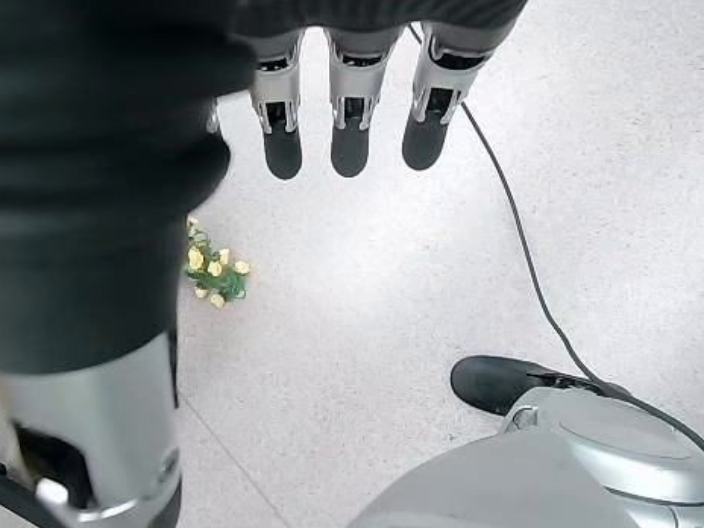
So how far is point (x=302, y=281) from point (x=37, y=281) in inches?
Answer:
Between point (x=302, y=281) and point (x=37, y=281), the distance is 26.7 inches.
distance point (x=100, y=366) and point (x=143, y=29)
(Unit: inches)
Answer:
The direct distance between point (x=100, y=366) and point (x=143, y=29) works out to 1.6 inches.
Which one is more in the foreground, point (x=141, y=384) or point (x=302, y=281)?
Answer:
Between point (x=302, y=281) and point (x=141, y=384), the nearer to the camera turns out to be point (x=141, y=384).
What's the camera depth reading for point (x=37, y=281) in inches?
Answer:
Looking through the camera, point (x=37, y=281) is about 2.0 inches away.
camera to point (x=100, y=366) distance pls
(Unit: inches)
Answer:
The photo places point (x=100, y=366) at a depth of 2.3 inches.
Give the depth of point (x=181, y=85) relative to the camera. (Unit: inches)
Answer:
The camera is separated from point (x=181, y=85) by 2.0 inches.
